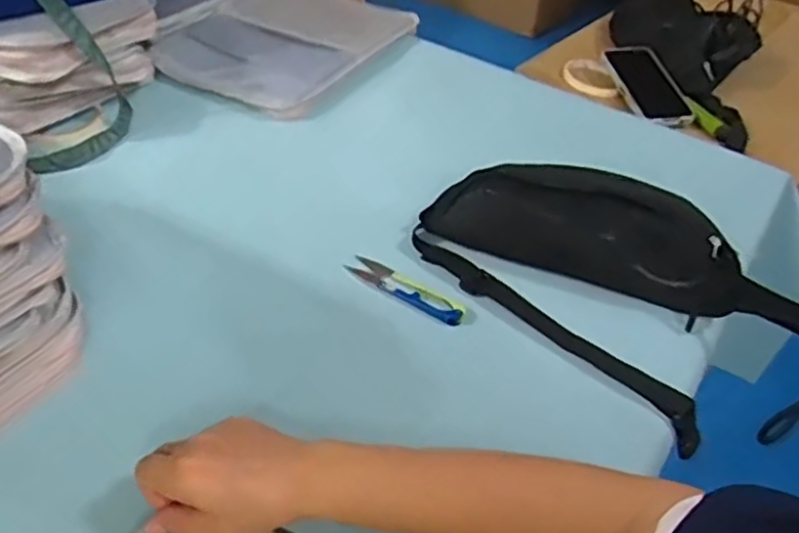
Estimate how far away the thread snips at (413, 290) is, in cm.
61.5
